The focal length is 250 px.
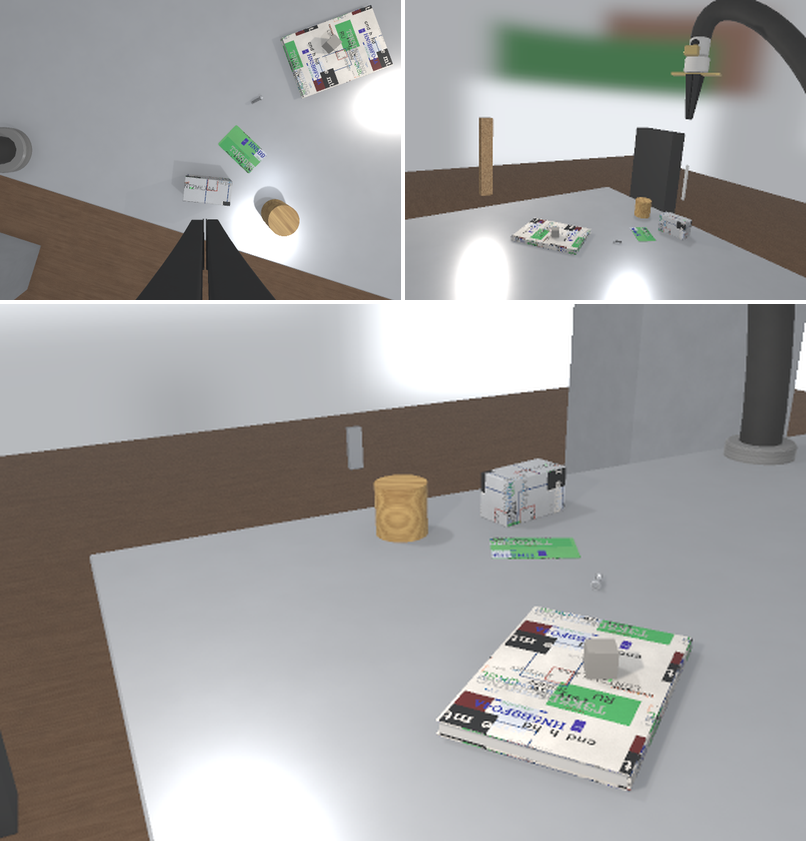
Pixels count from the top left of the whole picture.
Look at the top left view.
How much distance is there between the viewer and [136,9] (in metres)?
0.511

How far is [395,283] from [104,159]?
62.8 cm

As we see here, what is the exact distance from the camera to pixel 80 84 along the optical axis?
51.2cm

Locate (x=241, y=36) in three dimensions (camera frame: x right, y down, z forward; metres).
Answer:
(0.082, -0.228, 0.508)

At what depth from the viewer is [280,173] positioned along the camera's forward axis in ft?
1.662

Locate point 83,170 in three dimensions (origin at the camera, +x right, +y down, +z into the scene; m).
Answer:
(-0.236, 0.041, 0.512)

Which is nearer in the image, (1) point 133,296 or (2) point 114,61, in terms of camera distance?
(2) point 114,61

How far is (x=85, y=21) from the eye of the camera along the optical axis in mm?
512

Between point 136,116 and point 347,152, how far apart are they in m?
0.426

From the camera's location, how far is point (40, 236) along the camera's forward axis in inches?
55.62

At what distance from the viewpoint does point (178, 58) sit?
0.510 m

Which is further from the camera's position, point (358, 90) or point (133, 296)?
point (133, 296)

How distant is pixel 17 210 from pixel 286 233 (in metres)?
1.528

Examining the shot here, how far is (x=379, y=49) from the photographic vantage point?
19.41 inches

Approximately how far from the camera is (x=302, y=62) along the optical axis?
495 millimetres

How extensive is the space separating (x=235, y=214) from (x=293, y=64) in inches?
12.45
